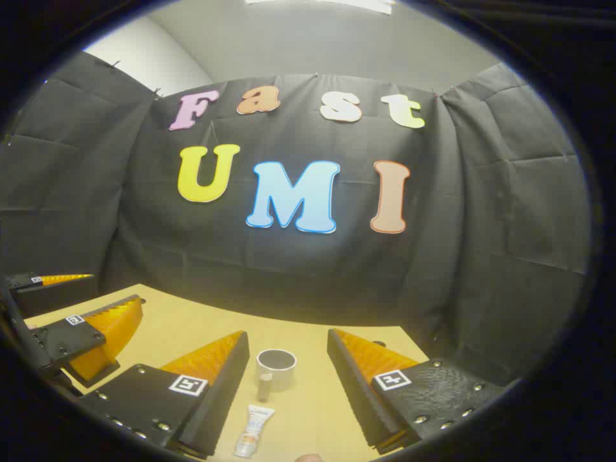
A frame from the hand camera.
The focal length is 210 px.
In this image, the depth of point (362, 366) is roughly 3in.
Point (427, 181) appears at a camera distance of 29in.
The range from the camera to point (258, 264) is 30in.
